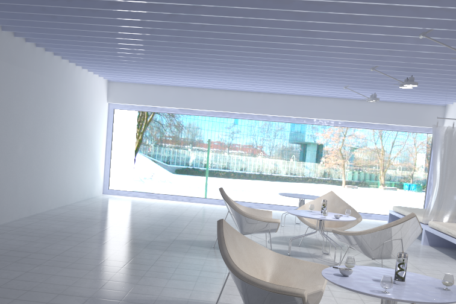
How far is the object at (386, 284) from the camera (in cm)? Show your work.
Edges: (386, 275), (386, 292)
True span ≈ 9.7 cm
Span in the image = 292 - 275 = 17 px
Focal length ≈ 530 px
Distance from the camera = focal length × true span / span in the image = 530 × 9.7 / 17 = 302.4 cm
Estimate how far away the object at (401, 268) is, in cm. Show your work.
Edges: (402, 252), (399, 281)
True span ≈ 17.6 cm
Span in the image = √((402 - 399)² + (281 - 252)²) = 29 px
Distance from the camera = focal length × true span / span in the image = 530 × 17.6 / 29 = 321.7 cm
